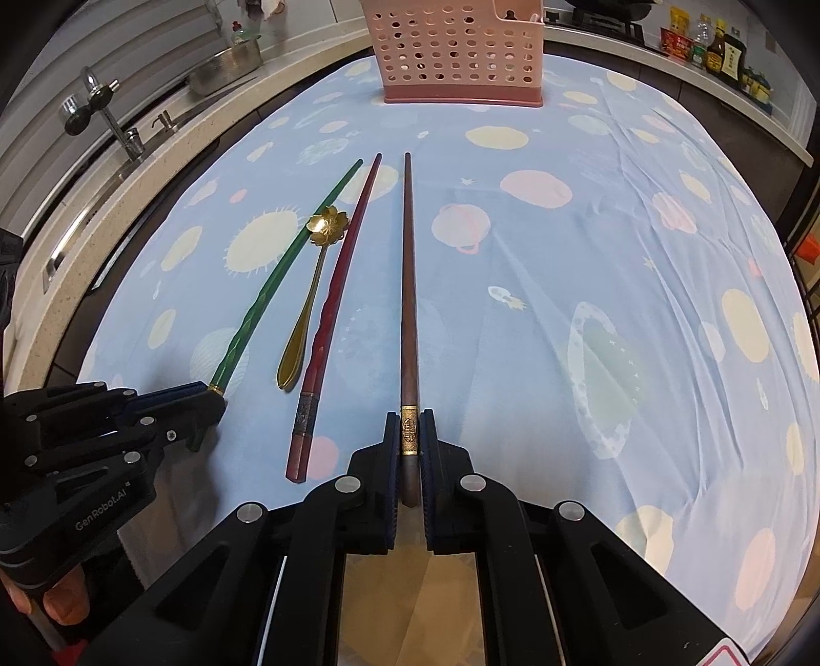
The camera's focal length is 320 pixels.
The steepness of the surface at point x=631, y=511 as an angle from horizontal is 0 degrees.
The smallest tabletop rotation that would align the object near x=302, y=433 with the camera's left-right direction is 80 degrees.
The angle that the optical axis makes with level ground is 60 degrees.
